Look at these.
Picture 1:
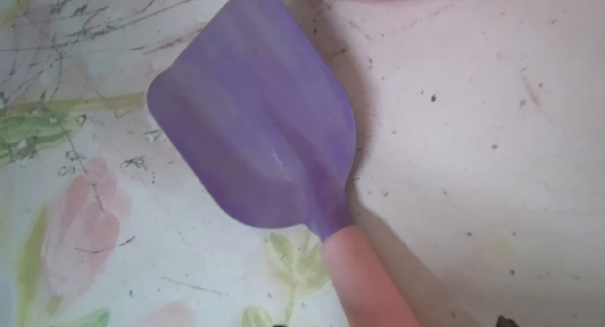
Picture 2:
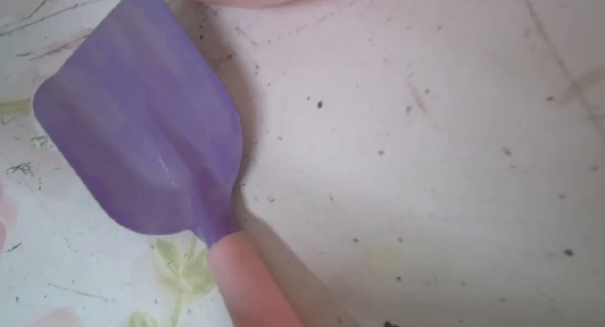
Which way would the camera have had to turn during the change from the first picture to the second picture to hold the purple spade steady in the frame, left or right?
left
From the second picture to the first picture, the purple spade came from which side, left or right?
left
